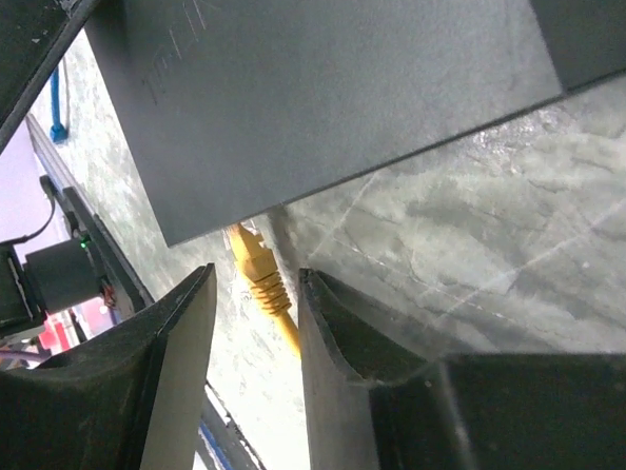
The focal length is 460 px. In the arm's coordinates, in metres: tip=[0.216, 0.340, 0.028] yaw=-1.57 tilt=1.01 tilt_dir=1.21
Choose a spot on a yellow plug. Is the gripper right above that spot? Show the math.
Yellow plug: pixel (253, 256)
Where the gripper would land: (261, 273)
Error right in the picture: about -0.005 m
Error up in the picture: about 0.004 m
Picture right, in the arm's axes = (cos(yaw), sin(yaw)) = (cos(-1.57), sin(-1.57)) = (0.001, -1.000)
Picture up, in the arm's axes = (-sin(yaw), cos(yaw)) = (1.000, 0.001)
Move = error right * picture right + error up * picture up = -0.005 * (0.001, -1.000) + 0.004 * (1.000, 0.001) = (0.004, 0.005) m
New position = tip + move = (0.216, 0.340) + (0.004, 0.005) = (0.220, 0.345) m
Distance to move = sqrt(0.004^2 + 0.005^2) = 0.006 m
Lined up (within 0.02 m)? 0.006 < 0.02, so yes
